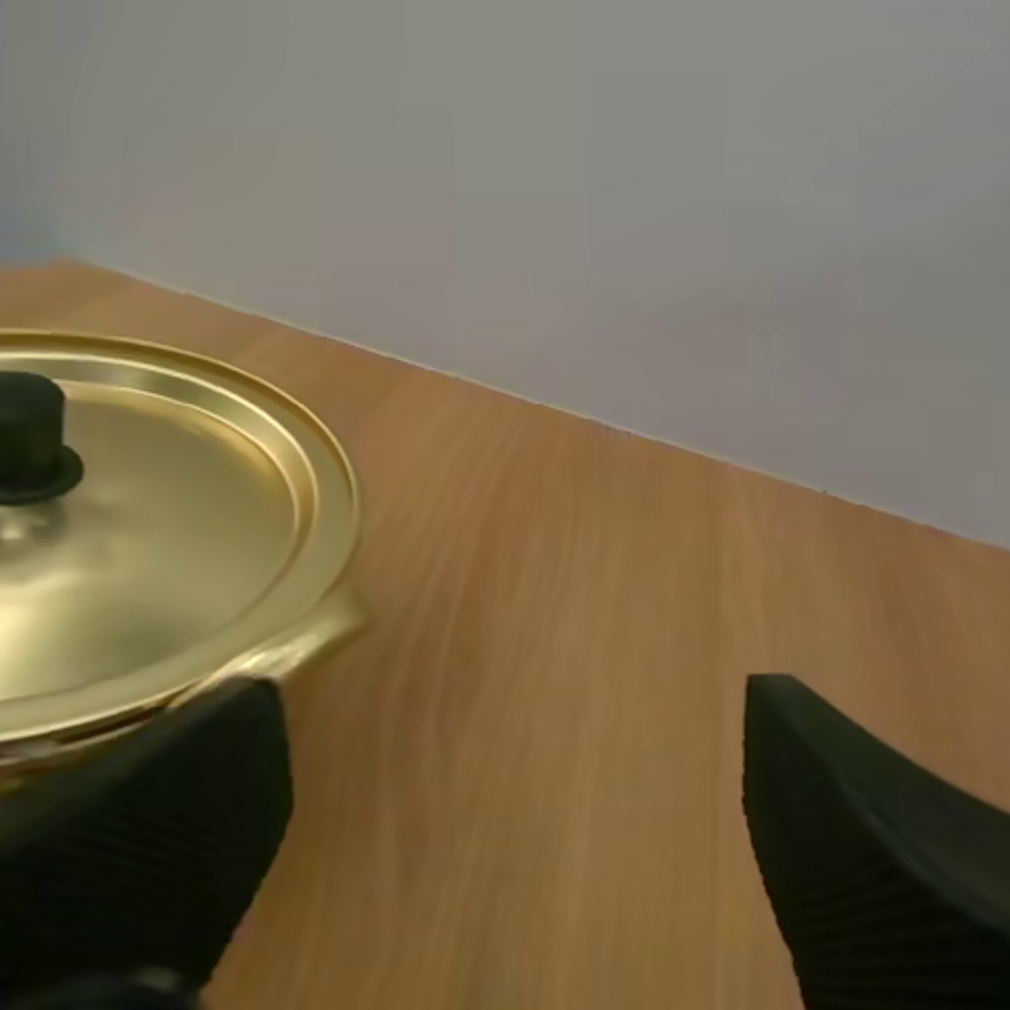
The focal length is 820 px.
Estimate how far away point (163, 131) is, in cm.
42.0
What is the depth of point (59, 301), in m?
0.424
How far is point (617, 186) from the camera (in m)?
0.408
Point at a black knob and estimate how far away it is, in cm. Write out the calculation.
Position in the image: (15, 436)
Edge pixels: (12, 372), (19, 504)
Size in pixels = √((19 − 12)² + (504 − 372)²) = 132 px
Physical size ≈ 3.4 cm
Distance = focal length × physical size / size in pixels = 820 × 3.4 / 132 = 21.1 cm
